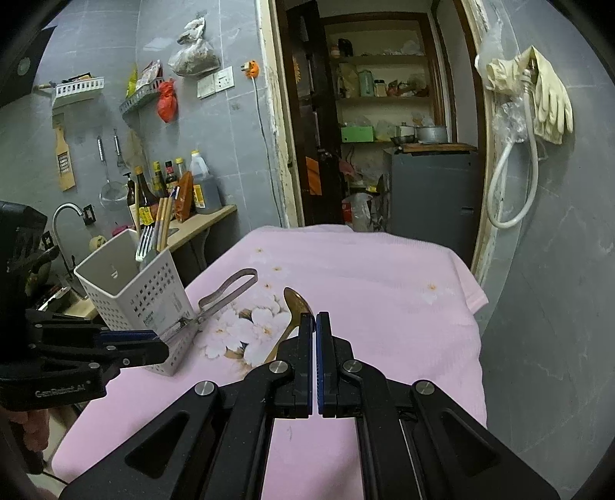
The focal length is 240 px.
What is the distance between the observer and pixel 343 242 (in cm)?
47.0

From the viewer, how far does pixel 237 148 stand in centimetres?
76.3

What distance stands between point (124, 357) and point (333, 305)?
27.4 centimetres

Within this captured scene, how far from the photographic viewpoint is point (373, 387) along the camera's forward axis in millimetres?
66

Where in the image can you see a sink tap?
(54,218)

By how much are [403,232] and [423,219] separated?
12.1cm

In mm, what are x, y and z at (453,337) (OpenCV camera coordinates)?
(180, 97, 246)

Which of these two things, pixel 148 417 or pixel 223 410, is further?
pixel 148 417

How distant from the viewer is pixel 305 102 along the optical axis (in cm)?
130.7

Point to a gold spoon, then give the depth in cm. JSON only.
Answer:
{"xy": [296, 307], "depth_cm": 12.8}

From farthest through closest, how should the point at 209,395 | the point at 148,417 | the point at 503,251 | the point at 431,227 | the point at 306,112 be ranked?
the point at 306,112 > the point at 431,227 > the point at 503,251 > the point at 148,417 > the point at 209,395

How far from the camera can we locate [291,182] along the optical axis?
0.788 meters

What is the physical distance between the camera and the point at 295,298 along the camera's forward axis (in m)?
0.128

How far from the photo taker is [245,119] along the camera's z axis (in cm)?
69.9

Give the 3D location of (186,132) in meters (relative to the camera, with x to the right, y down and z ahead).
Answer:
(-0.506, -0.528, 0.778)

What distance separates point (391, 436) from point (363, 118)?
6.865ft

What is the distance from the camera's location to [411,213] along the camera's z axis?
103.0cm

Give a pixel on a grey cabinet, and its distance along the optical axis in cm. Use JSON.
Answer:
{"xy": [430, 192], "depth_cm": 95.5}

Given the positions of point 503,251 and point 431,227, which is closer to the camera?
point 503,251

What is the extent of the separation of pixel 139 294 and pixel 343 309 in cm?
26.2
